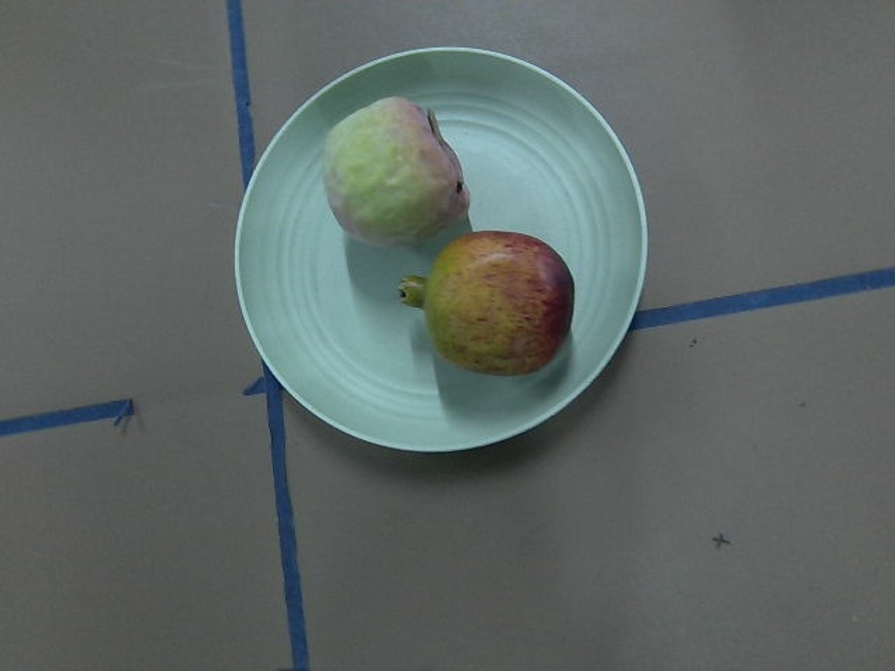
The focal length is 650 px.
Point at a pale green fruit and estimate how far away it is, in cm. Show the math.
Position in the image: (393, 175)
Edge pixels: (358, 110), (423, 240)
Apparent span = √((423 − 358)² + (240 − 110)²) = 145 px
Real span ≈ 7.1 cm
Distance = focal length × real span ÷ apparent span = 650 × 7.1 ÷ 145 = 31.8 cm
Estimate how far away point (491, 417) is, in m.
0.351
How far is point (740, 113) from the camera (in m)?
0.372
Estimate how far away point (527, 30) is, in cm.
39.5
